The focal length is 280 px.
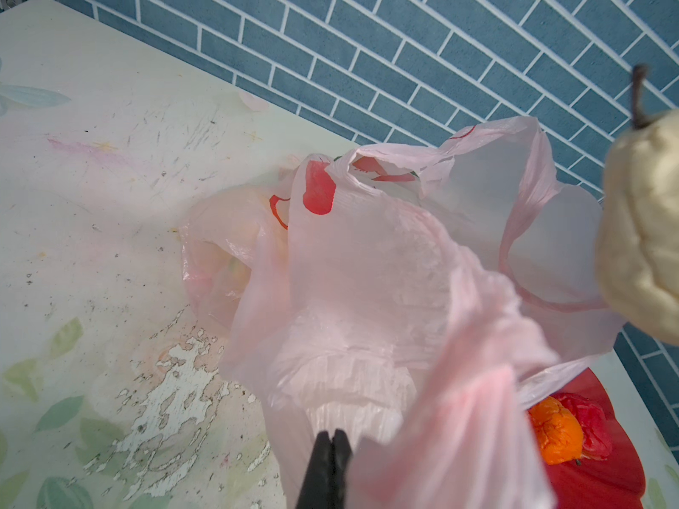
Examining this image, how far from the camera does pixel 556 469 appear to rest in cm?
35.9

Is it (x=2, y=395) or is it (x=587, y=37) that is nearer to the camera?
(x=2, y=395)

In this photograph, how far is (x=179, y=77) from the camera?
1.555 ft

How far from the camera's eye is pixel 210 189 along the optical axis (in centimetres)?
36.6

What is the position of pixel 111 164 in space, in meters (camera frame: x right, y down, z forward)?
(-0.260, -0.095, 0.324)

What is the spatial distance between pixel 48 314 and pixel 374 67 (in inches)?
22.61

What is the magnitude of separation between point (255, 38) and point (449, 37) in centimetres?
33.5

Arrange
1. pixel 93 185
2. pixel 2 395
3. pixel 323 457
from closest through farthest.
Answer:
pixel 323 457 < pixel 2 395 < pixel 93 185

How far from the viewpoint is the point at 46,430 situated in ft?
0.595

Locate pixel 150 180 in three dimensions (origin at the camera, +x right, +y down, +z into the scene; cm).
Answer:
(-22.3, -8.0, 33.5)

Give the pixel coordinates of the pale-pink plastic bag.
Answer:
(373, 286)

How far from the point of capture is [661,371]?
0.615 m

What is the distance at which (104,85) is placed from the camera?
0.393 metres

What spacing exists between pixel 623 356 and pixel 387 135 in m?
0.727

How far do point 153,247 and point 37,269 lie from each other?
0.087 m

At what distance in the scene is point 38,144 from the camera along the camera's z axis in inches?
11.80

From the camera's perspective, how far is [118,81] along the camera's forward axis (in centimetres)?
40.8

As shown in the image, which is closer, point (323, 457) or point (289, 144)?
point (323, 457)
